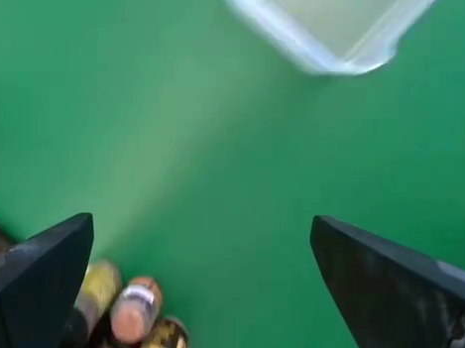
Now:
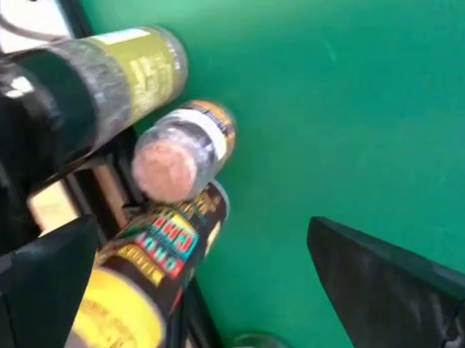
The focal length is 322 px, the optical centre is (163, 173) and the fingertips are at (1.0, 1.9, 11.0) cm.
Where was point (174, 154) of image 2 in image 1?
[131, 315]
